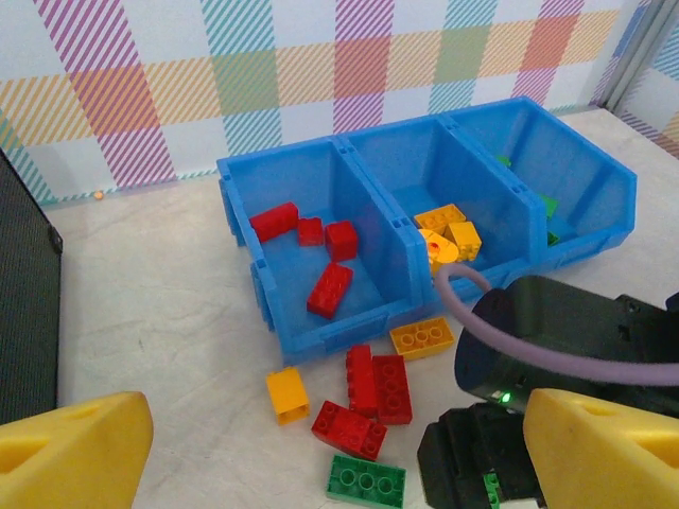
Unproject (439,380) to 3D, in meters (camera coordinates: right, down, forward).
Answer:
(0.111, 0.129, 0.433)

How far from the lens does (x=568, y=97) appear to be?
0.829m

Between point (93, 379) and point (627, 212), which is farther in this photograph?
point (627, 212)

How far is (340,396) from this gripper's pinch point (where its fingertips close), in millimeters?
342

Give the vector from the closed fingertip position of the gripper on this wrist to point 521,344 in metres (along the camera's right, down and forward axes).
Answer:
(0.074, 0.000, 0.072)

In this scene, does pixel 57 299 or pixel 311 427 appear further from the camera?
pixel 57 299

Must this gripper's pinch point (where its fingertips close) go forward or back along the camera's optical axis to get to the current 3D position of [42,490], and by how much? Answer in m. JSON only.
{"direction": "back", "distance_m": 0.032}

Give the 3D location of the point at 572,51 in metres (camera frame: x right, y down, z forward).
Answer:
(0.434, -0.372, 0.748)

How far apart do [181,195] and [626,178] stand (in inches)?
23.04

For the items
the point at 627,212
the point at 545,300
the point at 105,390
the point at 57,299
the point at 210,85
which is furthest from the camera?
the point at 210,85

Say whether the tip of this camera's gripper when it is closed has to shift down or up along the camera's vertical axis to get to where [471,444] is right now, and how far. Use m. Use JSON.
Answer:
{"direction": "down", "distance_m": 0.091}

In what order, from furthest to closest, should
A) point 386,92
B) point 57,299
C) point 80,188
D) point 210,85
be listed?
point 386,92, point 80,188, point 210,85, point 57,299

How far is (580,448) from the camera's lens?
0.241ft

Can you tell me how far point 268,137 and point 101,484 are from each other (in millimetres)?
635

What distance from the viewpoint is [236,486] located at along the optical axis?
0.362 meters

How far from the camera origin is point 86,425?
7.3cm

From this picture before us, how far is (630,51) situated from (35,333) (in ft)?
3.412

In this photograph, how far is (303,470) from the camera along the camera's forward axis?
0.371 meters

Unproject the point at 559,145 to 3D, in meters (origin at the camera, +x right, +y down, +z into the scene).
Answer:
(0.310, -0.151, 0.567)

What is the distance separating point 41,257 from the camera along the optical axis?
0.447 metres

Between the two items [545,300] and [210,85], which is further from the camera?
[210,85]

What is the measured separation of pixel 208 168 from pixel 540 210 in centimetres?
48.5

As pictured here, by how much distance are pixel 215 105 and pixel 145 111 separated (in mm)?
95

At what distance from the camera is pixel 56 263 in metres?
0.486

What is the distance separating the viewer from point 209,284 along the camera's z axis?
50.5 cm

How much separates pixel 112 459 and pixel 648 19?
3.313 ft

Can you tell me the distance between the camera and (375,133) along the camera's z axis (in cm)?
53.7
